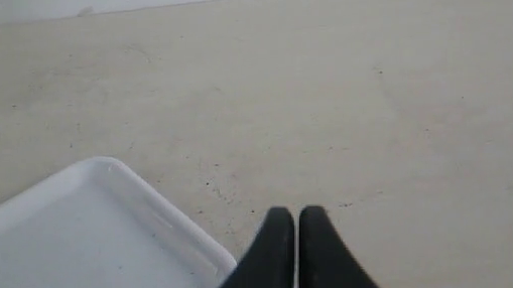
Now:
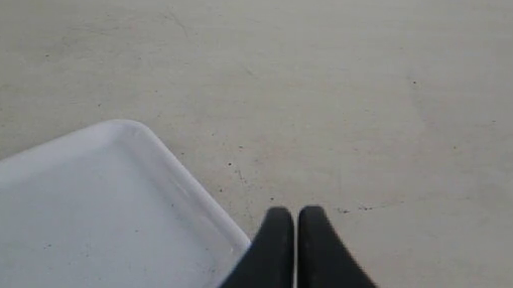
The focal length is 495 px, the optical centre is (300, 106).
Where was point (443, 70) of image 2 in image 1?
[409, 56]
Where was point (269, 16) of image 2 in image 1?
[232, 30]
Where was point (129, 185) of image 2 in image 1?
[108, 222]
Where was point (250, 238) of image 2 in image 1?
[234, 254]
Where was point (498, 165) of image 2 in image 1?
[471, 141]
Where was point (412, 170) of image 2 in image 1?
[388, 160]
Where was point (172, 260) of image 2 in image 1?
out of view
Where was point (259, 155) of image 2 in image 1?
[235, 170]
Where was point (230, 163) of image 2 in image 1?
[207, 183]
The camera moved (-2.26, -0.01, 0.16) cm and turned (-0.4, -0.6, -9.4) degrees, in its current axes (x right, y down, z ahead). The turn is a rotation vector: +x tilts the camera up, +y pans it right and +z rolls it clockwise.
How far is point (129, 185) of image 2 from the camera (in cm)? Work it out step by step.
Match in image 1: (108, 222)
Lens distortion: small
Without the rotation = (108, 222) rotated by (0.4, 0.6, 9.4) degrees = (98, 186)
Disparity in x = 98 − 129 = -31 px
Pixels from centre = 98 − 300 = -202 px
Depth = (focal length × move right − pixels from centre × move ahead) / disparity = (495 × (-2.26) − (-202) × 0.16) / (-31) = (-1118.7 − (-32.32)) / (-31) = -1086.38 / (-31) = 35.0 cm
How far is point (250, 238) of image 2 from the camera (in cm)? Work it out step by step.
Match in image 1: (234, 254)
Lens distortion: small
Without the rotation = (234, 254) rotated by (0.4, 0.6, 9.4) degrees = (216, 238)
Disparity in x = 216 − 250 = -34 px
Pixels from centre = 216 − 300 = -84 px
Depth = (focal length × move right − pixels from centre × move ahead) / disparity = (495 × (-2.26) − (-84) × 0.16) / (-34) = (-1118.7 − (-13.44)) / (-34) = -1105.26 / (-34) = 32.5 cm
